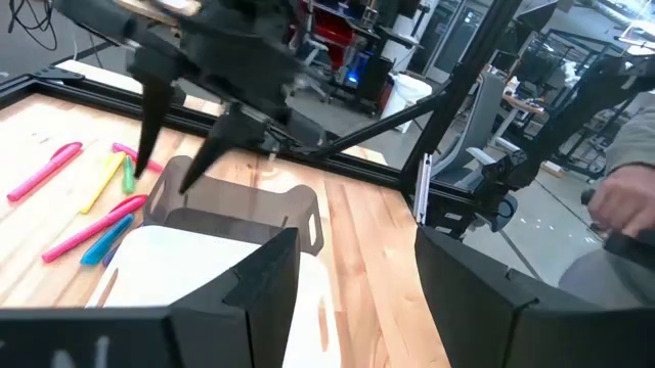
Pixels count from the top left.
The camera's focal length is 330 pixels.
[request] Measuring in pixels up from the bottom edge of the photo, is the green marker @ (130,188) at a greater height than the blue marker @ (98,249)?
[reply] Yes.
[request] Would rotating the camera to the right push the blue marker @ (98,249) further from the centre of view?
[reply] Yes.
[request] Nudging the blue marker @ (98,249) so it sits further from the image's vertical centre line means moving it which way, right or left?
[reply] Left.
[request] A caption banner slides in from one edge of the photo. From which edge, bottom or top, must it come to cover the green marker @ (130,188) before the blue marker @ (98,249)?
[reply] Top.
